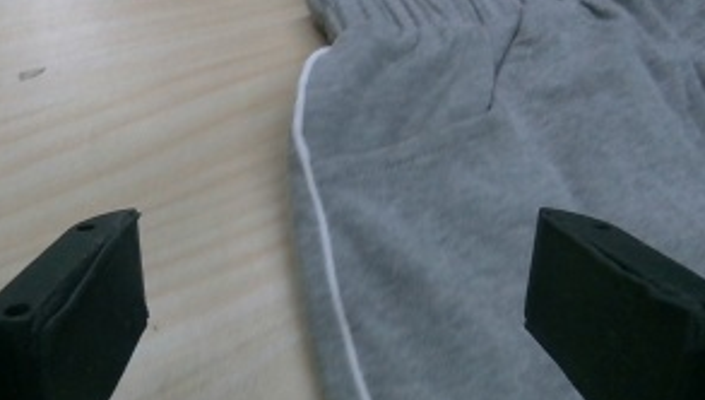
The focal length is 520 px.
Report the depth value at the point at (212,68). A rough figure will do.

19 centimetres.

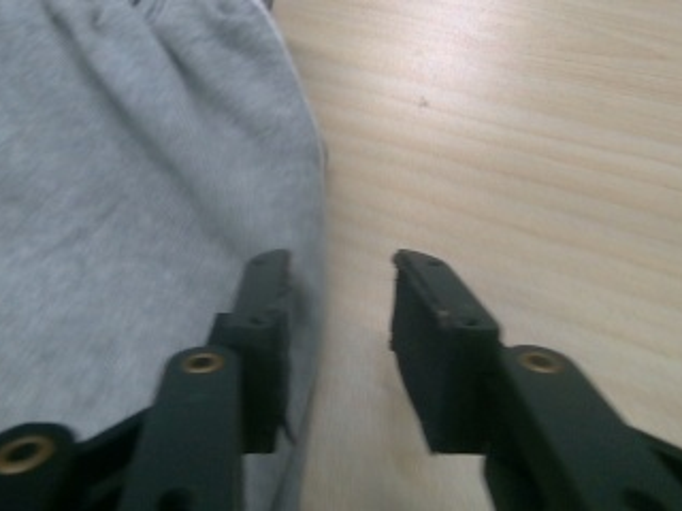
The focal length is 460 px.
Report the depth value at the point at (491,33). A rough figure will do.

19 centimetres.

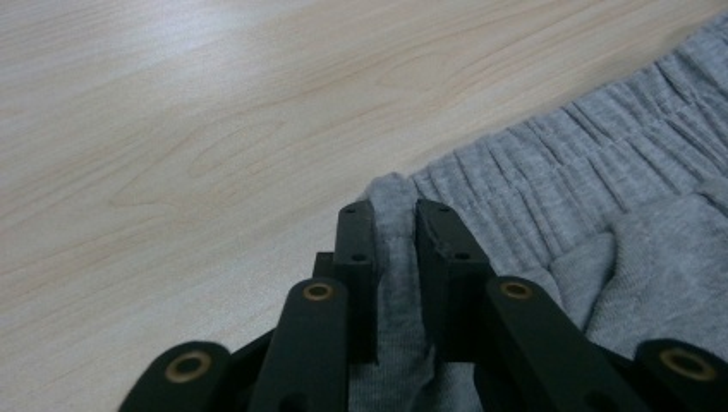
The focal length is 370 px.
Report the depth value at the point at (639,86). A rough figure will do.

13 centimetres.

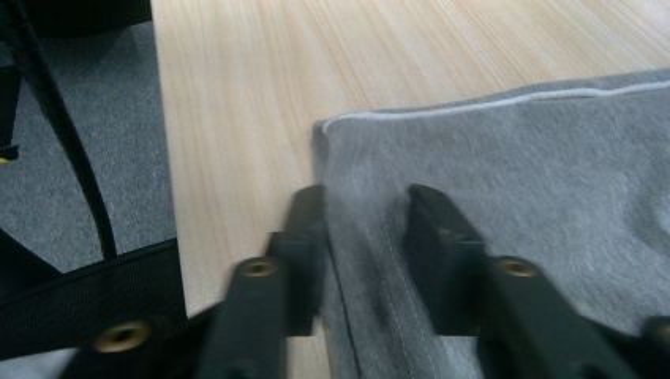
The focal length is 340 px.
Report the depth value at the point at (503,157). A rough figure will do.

13 centimetres.

